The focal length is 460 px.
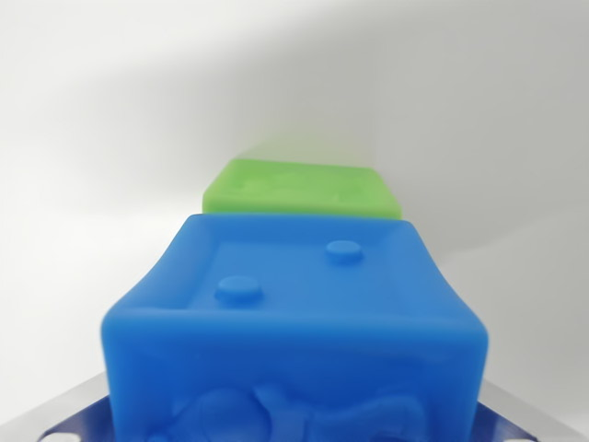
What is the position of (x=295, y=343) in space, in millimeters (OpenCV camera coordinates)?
(-1, 18, 71)

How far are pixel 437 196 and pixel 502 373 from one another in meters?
0.08

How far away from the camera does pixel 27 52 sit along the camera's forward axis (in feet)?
0.52

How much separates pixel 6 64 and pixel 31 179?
1.58 inches

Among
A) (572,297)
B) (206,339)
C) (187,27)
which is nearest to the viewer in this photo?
(206,339)

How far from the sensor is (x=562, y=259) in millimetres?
179

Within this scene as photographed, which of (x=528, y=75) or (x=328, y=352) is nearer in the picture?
(x=328, y=352)

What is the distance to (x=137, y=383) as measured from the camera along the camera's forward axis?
0.241 ft

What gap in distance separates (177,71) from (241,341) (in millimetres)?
119

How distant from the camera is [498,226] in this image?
175mm

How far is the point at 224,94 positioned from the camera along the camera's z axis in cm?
16.3

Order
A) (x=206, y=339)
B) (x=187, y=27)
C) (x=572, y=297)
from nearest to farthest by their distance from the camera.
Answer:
(x=206, y=339)
(x=187, y=27)
(x=572, y=297)

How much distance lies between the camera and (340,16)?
0.15m

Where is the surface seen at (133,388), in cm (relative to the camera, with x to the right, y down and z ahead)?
(-2.6, 2.6, 7.4)

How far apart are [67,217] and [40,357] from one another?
0.210 ft

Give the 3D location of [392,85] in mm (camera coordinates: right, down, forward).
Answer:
(31, -47, 161)

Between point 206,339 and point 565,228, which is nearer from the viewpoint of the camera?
point 206,339

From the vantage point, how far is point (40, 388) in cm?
19.9

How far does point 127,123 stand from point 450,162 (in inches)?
4.58

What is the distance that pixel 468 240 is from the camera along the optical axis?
0.581ft

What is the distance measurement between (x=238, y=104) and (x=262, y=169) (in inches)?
1.09

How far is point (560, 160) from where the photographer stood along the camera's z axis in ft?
0.55

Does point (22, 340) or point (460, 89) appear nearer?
point (460, 89)
